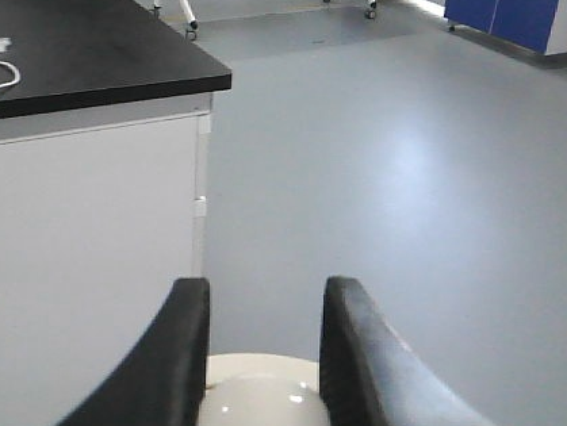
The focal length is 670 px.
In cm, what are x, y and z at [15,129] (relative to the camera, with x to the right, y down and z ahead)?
(-34.9, -11.0, 85.5)

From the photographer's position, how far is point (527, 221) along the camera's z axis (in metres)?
2.214

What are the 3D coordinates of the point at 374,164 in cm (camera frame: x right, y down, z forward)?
(33.9, -18.4, 249.9)

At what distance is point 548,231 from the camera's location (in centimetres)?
216.6

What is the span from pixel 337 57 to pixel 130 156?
2.765 metres

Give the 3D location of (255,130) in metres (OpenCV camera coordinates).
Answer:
(-0.117, -0.337, 2.682)

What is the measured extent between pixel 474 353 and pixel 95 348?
3.113 feet

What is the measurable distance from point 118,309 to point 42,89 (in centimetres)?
40.5

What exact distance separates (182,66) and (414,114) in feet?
6.930

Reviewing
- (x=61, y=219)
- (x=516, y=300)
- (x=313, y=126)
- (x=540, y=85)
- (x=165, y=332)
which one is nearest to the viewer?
(x=165, y=332)

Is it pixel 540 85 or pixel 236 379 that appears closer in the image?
pixel 236 379

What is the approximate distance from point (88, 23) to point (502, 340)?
1.235 metres

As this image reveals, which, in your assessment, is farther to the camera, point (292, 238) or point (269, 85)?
point (269, 85)

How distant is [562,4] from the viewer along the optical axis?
342.0 cm

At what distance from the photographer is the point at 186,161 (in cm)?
102.5

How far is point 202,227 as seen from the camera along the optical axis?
1.116 m

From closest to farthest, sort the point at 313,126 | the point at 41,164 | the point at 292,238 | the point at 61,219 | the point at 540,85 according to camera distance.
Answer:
1. the point at 41,164
2. the point at 61,219
3. the point at 292,238
4. the point at 313,126
5. the point at 540,85

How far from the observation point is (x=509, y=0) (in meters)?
3.655

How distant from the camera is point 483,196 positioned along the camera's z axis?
2336 mm

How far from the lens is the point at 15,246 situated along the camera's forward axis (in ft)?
3.117

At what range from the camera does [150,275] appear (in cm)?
110.4

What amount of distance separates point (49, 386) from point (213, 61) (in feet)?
1.959

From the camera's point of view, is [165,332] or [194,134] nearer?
[165,332]
